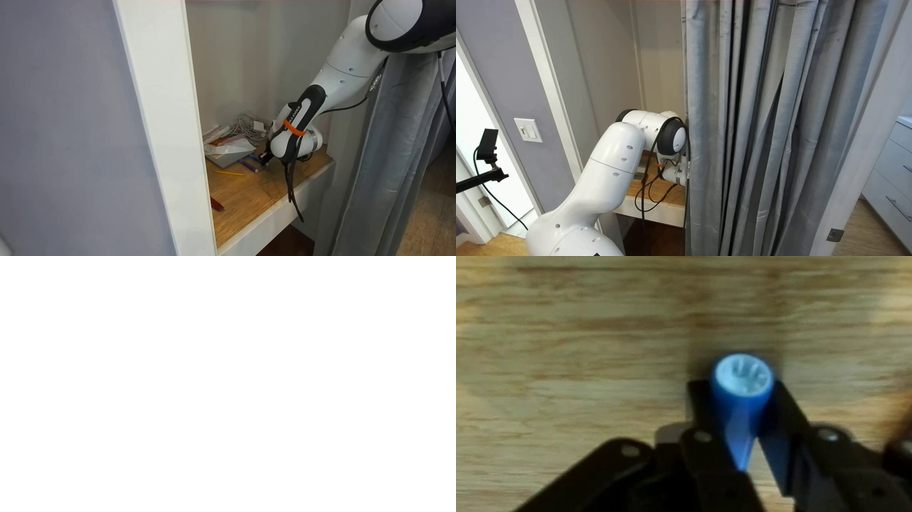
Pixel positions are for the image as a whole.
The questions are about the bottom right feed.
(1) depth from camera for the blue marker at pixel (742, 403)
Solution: Maybe 14.9 cm.
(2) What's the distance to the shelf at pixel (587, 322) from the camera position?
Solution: It's 14.7 cm away.
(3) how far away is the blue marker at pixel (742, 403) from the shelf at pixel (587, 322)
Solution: They're about 5.2 cm apart.
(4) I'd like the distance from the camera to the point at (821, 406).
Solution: Roughly 17.8 cm.
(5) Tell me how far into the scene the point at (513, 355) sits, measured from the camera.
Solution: The point at (513, 355) sits about 15.9 cm away.
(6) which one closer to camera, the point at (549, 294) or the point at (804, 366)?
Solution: It's the point at (549, 294).
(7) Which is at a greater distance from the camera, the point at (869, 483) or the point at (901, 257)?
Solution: Farther: the point at (901, 257)
